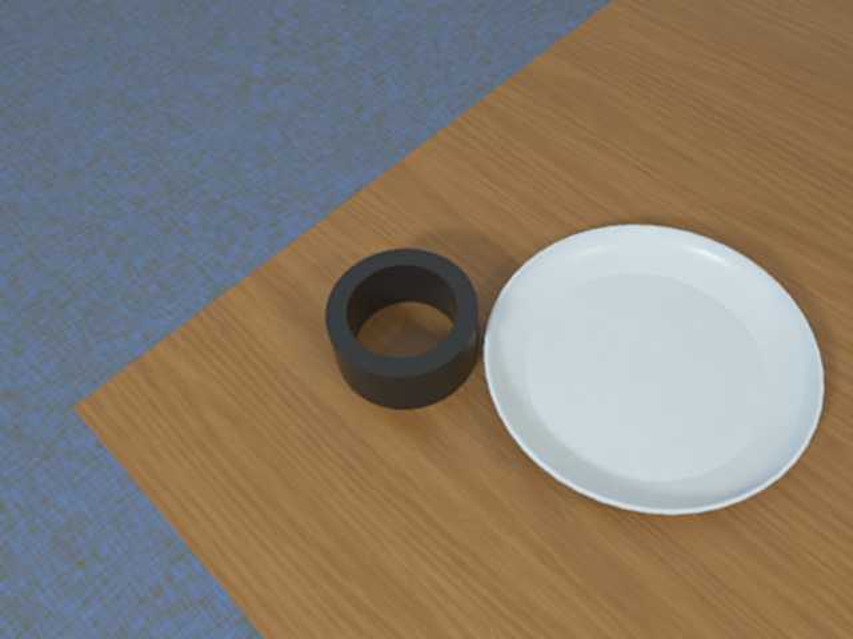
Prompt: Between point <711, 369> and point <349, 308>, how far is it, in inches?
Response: about 10.1 inches

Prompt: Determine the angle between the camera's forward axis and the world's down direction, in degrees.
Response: about 33°

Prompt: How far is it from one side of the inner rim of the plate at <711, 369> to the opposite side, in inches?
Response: about 8.6 inches

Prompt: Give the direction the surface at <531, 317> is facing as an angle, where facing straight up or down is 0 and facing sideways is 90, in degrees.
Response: about 23°

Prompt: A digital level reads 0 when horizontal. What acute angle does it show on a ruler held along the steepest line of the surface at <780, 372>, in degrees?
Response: about 25°

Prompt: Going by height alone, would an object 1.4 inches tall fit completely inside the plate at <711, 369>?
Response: no

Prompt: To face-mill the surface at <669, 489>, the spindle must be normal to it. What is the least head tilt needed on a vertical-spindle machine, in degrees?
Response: about 25°

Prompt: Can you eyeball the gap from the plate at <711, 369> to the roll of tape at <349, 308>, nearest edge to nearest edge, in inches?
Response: about 0.2 inches

